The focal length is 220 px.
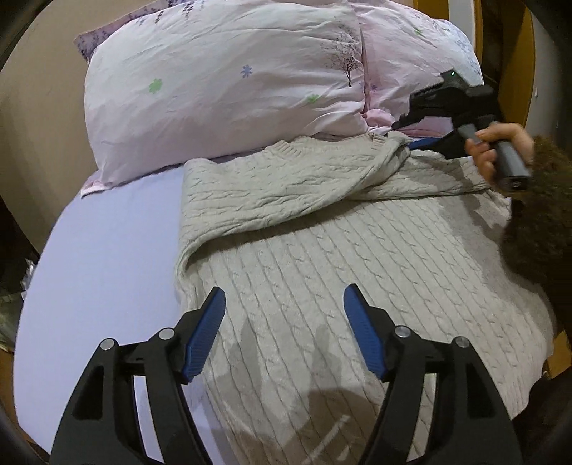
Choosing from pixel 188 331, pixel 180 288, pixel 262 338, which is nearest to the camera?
pixel 188 331

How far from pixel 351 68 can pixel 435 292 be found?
0.388m

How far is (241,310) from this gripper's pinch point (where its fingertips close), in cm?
4.1

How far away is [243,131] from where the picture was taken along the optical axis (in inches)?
11.73

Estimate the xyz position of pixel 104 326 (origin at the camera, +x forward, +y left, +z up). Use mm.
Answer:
(135, 160, -82)

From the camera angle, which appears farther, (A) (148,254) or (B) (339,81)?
(B) (339,81)

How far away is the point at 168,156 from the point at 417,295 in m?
0.358

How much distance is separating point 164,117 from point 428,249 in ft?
1.189

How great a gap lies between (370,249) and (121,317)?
22.9 centimetres

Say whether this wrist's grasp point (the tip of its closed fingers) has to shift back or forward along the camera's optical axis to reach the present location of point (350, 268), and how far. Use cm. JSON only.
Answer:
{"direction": "forward", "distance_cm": 4.2}

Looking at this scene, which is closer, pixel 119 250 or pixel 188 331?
pixel 188 331

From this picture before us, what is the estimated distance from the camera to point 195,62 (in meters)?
0.221

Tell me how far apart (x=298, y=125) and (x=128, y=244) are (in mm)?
296

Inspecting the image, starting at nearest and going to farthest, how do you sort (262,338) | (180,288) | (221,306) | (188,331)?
(188,331) < (221,306) < (262,338) < (180,288)

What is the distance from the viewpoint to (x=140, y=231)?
0.691 ft

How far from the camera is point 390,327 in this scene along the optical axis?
3.01 inches

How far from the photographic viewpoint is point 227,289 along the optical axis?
0.530 feet

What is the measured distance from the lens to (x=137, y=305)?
153mm

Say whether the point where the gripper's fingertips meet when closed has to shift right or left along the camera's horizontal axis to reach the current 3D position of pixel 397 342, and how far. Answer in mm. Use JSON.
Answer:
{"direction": "right", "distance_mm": 42}

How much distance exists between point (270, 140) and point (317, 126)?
84 mm

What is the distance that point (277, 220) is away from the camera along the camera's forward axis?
0.672 ft

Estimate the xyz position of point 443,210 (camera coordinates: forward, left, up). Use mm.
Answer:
(222, -198, 29)

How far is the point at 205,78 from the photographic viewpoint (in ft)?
0.775

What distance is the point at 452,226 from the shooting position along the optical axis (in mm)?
202

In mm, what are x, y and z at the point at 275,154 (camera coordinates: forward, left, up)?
(309, 14, 116)

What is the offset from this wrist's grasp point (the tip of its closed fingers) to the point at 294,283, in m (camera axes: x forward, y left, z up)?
(0.035, -0.008, -0.003)

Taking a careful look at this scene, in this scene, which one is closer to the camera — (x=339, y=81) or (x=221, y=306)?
(x=221, y=306)
